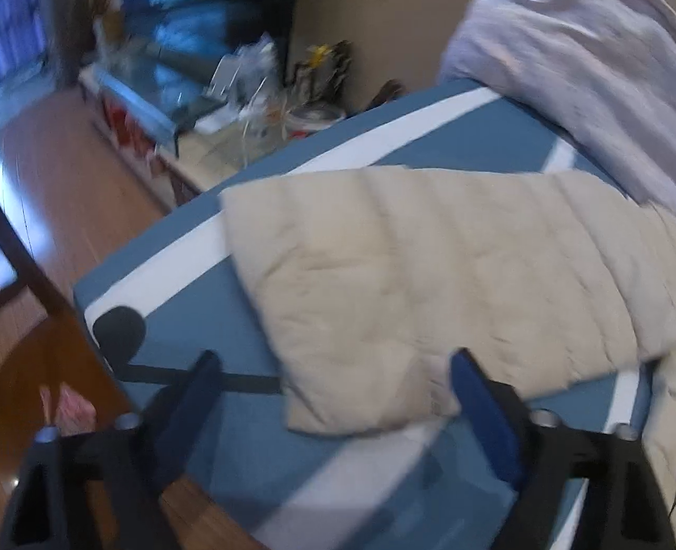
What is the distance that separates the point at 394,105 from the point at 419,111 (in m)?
0.03

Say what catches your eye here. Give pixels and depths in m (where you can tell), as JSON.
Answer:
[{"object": "duvet", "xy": [601, 59]}, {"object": "low cluttered cabinet", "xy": [234, 101], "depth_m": 0.735}, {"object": "wooden floor", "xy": [61, 164]}, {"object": "sheet", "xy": [391, 148], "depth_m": 0.251}]

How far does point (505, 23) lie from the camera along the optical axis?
321 millimetres

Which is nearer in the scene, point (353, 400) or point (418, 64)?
point (353, 400)

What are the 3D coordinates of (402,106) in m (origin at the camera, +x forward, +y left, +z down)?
(0.302, -0.067, -0.176)

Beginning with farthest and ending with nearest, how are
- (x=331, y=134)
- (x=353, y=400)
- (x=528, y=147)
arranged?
1. (x=528, y=147)
2. (x=331, y=134)
3. (x=353, y=400)

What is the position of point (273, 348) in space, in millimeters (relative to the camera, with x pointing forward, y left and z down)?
(138, 28, 32)

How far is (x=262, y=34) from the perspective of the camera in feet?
2.11

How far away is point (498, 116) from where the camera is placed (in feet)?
1.13

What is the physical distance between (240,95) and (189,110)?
0.763 feet

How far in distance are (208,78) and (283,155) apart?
0.95 metres

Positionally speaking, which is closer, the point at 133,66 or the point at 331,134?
the point at 331,134

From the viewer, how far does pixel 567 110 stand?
1.074 feet

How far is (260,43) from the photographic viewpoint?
0.64 meters

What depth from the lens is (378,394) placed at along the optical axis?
0.13 m

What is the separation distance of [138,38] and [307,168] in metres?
1.91

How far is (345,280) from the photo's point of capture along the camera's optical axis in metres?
0.15

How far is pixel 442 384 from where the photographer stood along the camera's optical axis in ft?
0.45
